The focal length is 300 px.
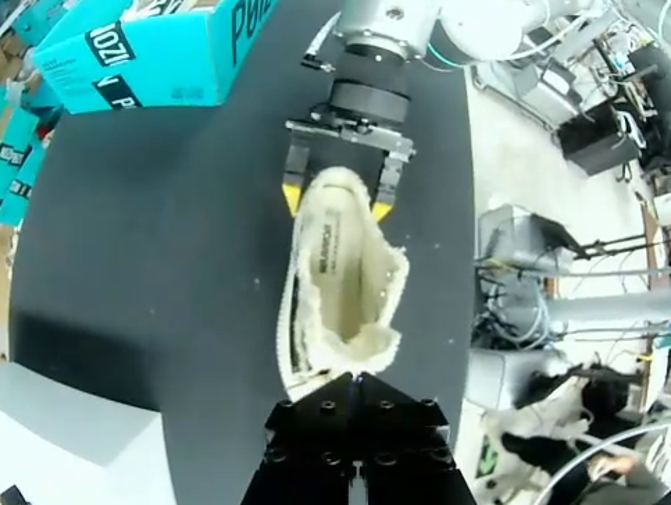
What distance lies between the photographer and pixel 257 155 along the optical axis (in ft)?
1.096

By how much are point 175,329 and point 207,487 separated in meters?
0.200

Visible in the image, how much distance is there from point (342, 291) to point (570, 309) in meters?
0.931

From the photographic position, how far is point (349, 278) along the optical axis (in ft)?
0.997

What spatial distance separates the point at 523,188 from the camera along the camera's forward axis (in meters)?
1.449

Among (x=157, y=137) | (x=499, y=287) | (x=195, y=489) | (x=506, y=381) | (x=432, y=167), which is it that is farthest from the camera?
(x=499, y=287)

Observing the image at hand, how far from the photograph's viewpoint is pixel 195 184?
0.309 m

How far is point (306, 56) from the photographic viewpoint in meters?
0.249

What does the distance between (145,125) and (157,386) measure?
32.0 cm

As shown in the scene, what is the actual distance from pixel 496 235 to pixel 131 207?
109.7cm

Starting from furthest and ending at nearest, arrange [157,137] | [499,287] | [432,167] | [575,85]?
1. [575,85]
2. [499,287]
3. [432,167]
4. [157,137]

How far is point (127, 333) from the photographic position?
26.0 cm

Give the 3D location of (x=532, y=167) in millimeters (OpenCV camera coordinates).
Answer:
(1250, -570, 1523)

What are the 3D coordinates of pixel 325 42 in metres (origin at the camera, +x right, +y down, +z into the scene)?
(-0.022, -0.348, 0.395)

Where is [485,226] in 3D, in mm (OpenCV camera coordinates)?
(590, -112, 1053)

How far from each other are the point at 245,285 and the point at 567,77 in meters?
2.263

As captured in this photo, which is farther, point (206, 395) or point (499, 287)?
point (499, 287)

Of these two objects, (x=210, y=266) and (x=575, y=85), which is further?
(x=575, y=85)

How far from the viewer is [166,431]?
24.8cm

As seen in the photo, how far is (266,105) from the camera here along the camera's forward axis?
34.9 centimetres

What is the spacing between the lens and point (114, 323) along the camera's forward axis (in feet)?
0.845

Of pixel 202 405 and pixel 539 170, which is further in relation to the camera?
pixel 539 170

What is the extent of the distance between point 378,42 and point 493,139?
1.597 metres
